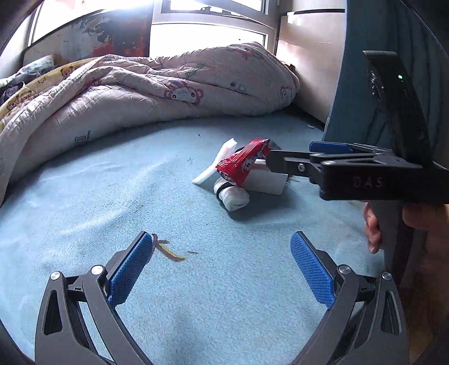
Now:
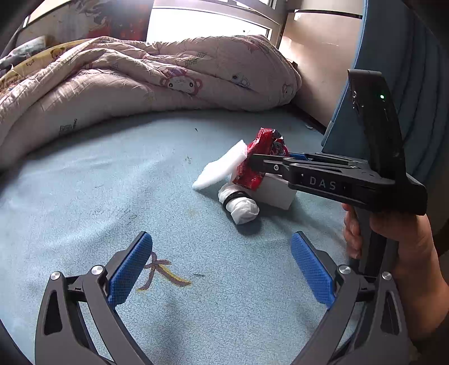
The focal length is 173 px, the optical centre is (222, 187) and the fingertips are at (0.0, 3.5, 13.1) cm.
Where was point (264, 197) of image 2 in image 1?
[255, 186]
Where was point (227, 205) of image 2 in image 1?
[219, 195]
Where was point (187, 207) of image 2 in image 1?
[187, 198]
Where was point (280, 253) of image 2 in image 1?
[270, 235]
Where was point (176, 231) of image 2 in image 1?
[176, 217]
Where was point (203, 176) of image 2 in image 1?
[202, 173]
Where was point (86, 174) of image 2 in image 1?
[100, 176]
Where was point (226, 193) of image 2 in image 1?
[218, 184]
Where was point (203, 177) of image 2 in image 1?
[202, 173]
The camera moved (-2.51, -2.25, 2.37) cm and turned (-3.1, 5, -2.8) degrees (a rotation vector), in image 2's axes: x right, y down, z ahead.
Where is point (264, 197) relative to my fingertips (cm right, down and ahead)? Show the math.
Match in image 1: (255, 186)
Lens distortion: small
Corrected for the turn = (255, 186) rotated by (3.1, -5, 2.8) degrees = (240, 178)
Parallax in x = 240 - 264 = -24 px
Pixels from centre = 240 - 222 = 18 px
Depth = (focal length · move right - pixels from centre · move ahead) / parallax = (173 · (-2.51) - 18 · 2.37) / (-24) = (-434.23 - 42.66) / (-24) = -476.89 / (-24) = 19.9 cm
Right of the camera = (x - centre x) · depth / focal length = (264 - 222) · 19.9 / 173 = 4.8 cm
Down from the camera = (y - centre y) · depth / focal length = (197 - 187) · 19.9 / 173 = 1.2 cm
Offset = (right, down, depth) - fingertips = (4.8, 1.2, 19.9) - (0.0, 3.5, 13.1) = (4.8, -2.3, 6.8) cm
Between the fingers? no
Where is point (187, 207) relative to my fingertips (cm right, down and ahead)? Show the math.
Match in image 1: (187, 198)
Lens distortion: small
Corrected for the turn = (187, 198) rotated by (3.1, -5, 2.8) degrees = (171, 187)
Parallax in y = 187 - 207 = -20 px
Pixels from centre = 187 - 187 = 0 px
Depth = (focal length · move down - pixels from centre · move ahead) / parallax = (173 · (-2.25) - 0 · 2.37) / (-20) = (-389.25 - 0) / (-20) = -389.25 / (-20) = 19.5 cm
Right of the camera = (x - centre x) · depth / focal length = (187 - 222) · 19.5 / 173 = -3.9 cm
Down from the camera = (y - centre y) · depth / focal length = (207 - 187) · 19.5 / 173 = 2.3 cm
Offset = (right, down, depth) - fingertips = (-3.9, 2.3, 19.5) - (0.0, 3.5, 13.1) = (-3.9, -1.2, 6.4) cm
Between the fingers? no
